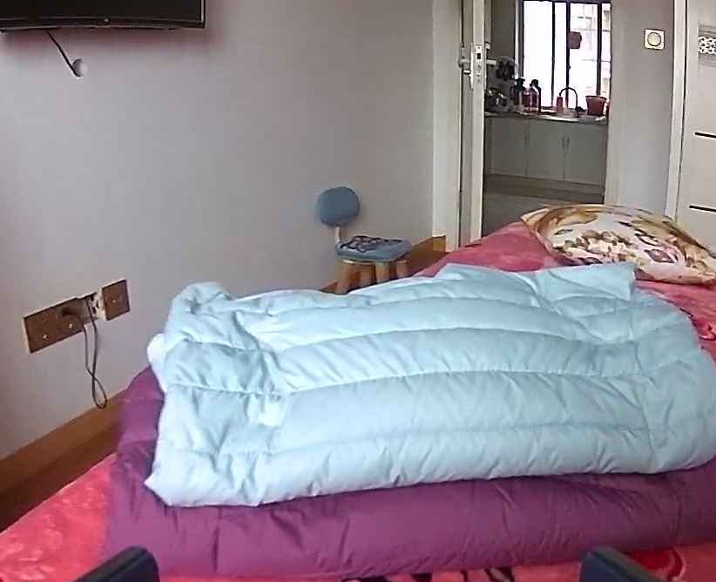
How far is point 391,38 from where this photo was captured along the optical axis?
2.588 m

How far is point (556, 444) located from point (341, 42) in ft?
7.046

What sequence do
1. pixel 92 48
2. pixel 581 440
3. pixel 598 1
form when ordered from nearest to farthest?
pixel 581 440
pixel 92 48
pixel 598 1

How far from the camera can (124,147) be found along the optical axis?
1.488m

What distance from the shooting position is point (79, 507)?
47.0 centimetres

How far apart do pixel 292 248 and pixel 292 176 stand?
245 mm

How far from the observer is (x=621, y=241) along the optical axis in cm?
112.1

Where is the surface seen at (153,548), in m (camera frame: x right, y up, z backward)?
(-0.133, -0.160, -0.379)

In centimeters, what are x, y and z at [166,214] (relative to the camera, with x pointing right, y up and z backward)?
(-49.6, 20.9, -165.1)

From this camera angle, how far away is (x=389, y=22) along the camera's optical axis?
8.350ft

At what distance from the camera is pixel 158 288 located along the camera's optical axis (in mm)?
1662

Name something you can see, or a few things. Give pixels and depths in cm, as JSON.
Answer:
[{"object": "small stool", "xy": [372, 257], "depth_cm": 230.4}, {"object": "folded purple puffer jacket", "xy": [428, 531], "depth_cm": 38.6}, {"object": "floral pillow", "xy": [629, 244], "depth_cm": 111.7}, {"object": "folded light blue puffer jacket", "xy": [428, 383], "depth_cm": 39.7}]

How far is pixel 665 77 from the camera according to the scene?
243.2 centimetres

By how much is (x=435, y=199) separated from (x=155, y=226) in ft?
5.945

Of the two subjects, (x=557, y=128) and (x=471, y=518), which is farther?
(x=557, y=128)

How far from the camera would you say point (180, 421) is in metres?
0.384

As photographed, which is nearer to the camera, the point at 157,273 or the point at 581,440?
the point at 581,440

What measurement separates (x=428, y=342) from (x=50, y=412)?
48.49 inches
